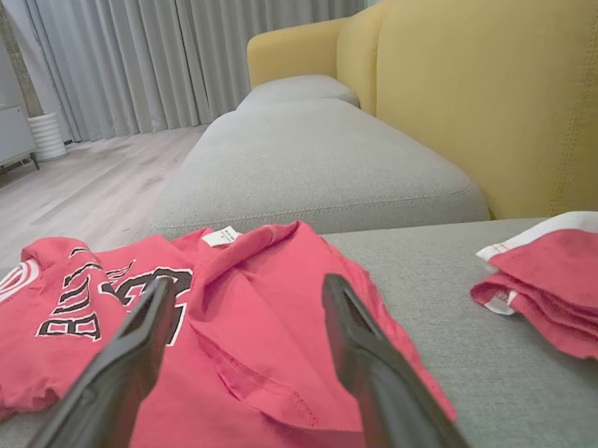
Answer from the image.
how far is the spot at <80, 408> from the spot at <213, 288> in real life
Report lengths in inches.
8.2 inches.
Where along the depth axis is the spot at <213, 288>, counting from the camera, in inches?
10.4 inches.
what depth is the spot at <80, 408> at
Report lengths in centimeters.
5.9 centimeters.
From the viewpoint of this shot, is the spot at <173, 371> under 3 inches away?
No.
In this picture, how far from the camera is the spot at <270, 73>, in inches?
106.0 inches.
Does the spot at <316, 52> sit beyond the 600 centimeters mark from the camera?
No.
